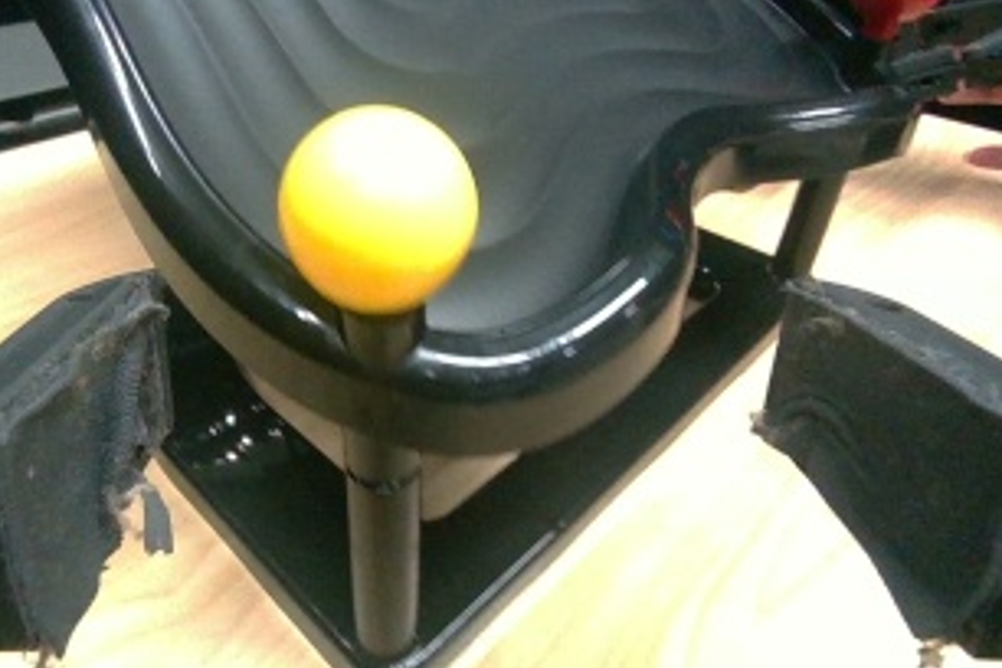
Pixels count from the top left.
To grasp the yellow knob, what opening width is needed? Answer: roughly 1.2 inches
how far away is the yellow knob from the camera in this shot Answer: Around 4.0 inches.
